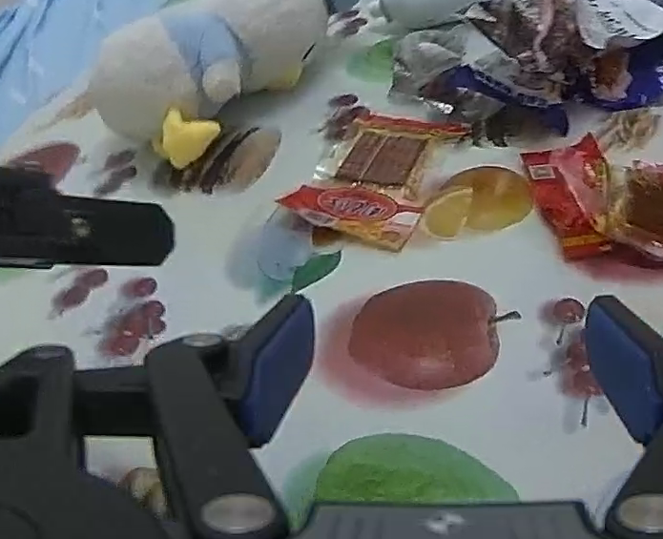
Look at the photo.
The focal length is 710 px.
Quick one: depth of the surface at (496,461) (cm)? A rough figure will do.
It's roughly 32 cm from the lens.
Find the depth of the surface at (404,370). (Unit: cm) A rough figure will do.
Roughly 37 cm.
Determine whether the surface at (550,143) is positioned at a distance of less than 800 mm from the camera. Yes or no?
Yes.
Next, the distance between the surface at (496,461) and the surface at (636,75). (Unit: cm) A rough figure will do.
34 cm
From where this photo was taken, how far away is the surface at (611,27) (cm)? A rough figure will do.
Its depth is about 49 cm.
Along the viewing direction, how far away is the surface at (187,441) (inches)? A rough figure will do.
Somewhere near 3 in.
